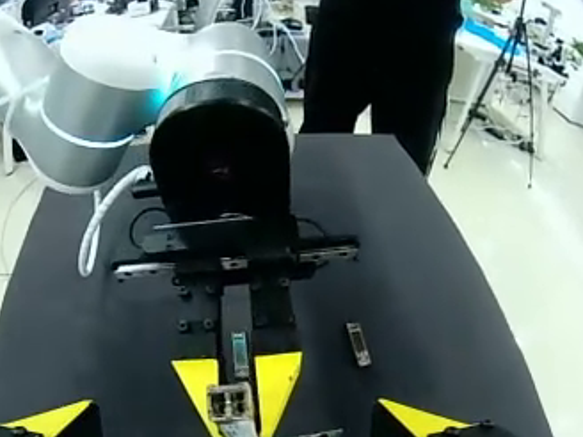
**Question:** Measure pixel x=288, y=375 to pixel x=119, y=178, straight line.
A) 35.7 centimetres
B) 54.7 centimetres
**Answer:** B

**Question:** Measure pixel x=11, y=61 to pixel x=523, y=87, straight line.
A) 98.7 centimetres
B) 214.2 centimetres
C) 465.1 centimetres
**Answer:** C

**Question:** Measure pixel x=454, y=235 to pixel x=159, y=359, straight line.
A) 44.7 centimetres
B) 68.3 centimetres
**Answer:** A

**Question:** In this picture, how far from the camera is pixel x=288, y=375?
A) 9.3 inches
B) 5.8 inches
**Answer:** B

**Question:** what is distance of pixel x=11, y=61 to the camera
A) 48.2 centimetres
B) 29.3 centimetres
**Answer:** B

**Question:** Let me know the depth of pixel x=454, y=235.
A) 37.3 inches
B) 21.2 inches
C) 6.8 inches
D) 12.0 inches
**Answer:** B

